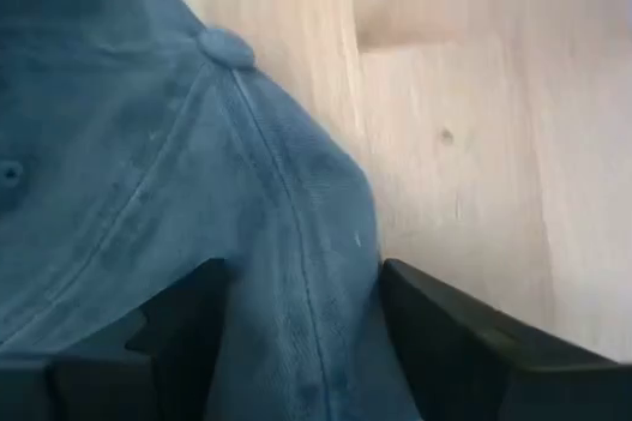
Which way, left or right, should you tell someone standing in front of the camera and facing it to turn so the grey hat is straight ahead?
right
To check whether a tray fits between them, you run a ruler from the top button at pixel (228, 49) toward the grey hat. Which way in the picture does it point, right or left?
left
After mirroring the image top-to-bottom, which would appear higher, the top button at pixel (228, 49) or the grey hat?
the grey hat
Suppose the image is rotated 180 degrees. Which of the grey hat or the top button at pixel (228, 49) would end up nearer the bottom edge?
the top button
